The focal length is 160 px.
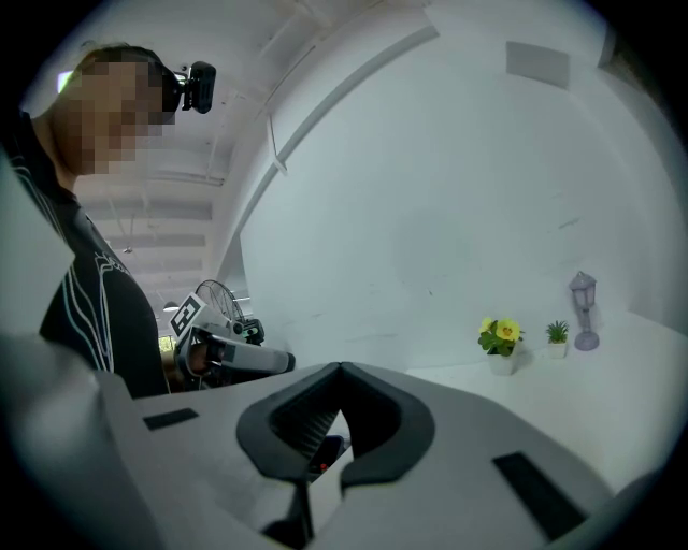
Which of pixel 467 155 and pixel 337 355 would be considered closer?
pixel 467 155

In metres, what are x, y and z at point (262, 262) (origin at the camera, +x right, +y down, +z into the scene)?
(-0.620, -0.108, 1.160)

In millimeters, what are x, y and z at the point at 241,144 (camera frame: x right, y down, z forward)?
(-1242, -1602, 1441)

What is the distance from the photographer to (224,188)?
71.66 inches

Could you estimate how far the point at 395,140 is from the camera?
0.490 m

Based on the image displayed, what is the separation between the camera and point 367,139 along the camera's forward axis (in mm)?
560

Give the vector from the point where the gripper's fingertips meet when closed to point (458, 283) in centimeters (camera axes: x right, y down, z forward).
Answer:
(34.4, -3.5, 31.5)

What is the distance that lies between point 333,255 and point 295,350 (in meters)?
0.687

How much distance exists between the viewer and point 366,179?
584mm

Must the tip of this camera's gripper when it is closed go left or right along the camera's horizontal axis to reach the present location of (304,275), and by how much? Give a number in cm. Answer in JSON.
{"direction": "left", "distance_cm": 20.3}

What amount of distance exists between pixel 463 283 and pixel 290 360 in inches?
18.99

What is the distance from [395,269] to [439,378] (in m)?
0.379

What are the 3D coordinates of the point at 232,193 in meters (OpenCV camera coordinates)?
(-1.275, -0.950, 1.527)

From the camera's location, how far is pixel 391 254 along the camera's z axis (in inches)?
21.63

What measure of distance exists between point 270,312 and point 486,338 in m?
1.228

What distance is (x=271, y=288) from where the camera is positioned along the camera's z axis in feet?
3.594

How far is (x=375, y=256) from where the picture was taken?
0.587m

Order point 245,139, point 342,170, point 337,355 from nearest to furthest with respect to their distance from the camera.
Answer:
point 342,170 < point 337,355 < point 245,139

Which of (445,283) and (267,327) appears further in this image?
(267,327)

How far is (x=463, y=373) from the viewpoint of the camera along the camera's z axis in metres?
0.367

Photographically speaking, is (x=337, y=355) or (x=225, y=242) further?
(x=225, y=242)

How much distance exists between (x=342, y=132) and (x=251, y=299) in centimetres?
146.0

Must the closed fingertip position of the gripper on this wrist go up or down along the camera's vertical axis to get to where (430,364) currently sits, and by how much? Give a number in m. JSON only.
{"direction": "down", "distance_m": 0.248}

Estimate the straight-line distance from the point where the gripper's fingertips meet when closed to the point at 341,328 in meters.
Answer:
0.635

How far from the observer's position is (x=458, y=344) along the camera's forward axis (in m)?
0.422

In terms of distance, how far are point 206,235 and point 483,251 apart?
4036 millimetres

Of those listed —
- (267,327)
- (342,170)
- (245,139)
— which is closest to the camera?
(342,170)
